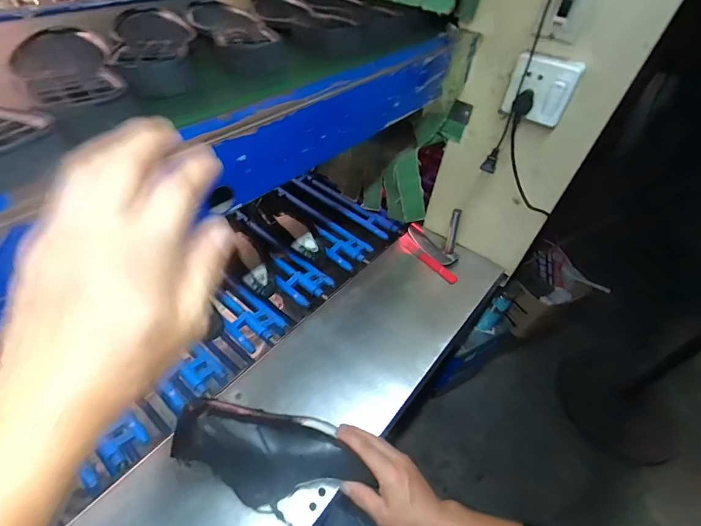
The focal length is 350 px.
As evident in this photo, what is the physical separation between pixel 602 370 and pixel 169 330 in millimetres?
1751

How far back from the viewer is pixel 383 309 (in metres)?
0.720

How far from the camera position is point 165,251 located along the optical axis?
16.1cm

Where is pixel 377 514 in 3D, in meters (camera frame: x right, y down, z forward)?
(0.032, 0.300, 0.417)

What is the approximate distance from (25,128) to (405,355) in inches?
23.47

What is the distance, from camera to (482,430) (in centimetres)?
133.7

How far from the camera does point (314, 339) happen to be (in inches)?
25.07

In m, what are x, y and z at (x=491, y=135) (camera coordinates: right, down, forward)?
(0.273, -0.247, 0.679)

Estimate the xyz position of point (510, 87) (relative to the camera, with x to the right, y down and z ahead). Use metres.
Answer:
(0.274, -0.302, 0.602)

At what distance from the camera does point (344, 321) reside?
0.665 metres

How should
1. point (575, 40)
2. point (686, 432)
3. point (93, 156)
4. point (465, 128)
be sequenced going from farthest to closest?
point (686, 432) > point (465, 128) > point (575, 40) > point (93, 156)

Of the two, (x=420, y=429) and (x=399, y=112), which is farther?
(x=420, y=429)

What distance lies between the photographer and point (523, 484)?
1.197 m

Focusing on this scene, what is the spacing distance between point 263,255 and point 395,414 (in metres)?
0.435

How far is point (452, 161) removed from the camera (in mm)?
757

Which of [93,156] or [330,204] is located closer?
[93,156]

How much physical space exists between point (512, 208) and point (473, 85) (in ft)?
0.842

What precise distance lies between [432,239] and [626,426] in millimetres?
1264

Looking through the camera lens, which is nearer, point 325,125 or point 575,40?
point 325,125

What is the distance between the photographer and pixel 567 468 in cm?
115.9

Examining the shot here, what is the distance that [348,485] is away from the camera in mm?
440

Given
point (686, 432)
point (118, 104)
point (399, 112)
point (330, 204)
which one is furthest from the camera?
point (686, 432)

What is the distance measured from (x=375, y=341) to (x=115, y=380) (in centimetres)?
54.2
